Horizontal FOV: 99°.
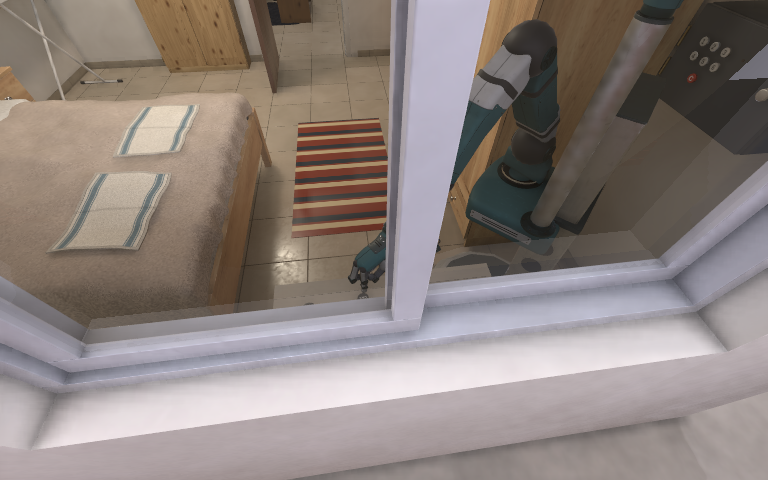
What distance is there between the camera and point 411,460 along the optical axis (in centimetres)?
129.0

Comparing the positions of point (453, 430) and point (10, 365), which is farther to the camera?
point (453, 430)

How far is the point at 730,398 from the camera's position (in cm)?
111.1

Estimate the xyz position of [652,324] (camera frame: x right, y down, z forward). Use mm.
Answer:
(486, 153, 590)

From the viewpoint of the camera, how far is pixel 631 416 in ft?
3.727

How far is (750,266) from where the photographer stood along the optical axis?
1.606 ft

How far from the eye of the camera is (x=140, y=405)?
0.499m

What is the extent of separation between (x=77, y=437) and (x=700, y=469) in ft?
6.454

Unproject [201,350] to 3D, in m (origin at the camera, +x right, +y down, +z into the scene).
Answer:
(-0.277, 0.168, 0.495)

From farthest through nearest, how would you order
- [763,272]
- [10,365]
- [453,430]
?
[453,430], [763,272], [10,365]

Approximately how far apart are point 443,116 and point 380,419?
0.570 metres

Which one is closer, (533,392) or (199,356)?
(199,356)

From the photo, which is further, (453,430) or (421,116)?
(453,430)

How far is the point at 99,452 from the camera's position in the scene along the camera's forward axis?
523mm

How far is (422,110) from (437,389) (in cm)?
43.7

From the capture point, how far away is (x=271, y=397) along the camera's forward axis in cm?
50.8

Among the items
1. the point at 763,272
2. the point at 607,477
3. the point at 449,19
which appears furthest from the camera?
the point at 607,477

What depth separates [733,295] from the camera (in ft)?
1.783

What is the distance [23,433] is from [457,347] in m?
0.643

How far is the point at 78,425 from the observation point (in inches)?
18.94

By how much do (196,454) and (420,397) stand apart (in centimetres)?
47.3

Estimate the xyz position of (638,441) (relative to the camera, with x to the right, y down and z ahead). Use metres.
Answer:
(1.044, 0.827, 1.338)

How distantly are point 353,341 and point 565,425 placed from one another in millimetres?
966
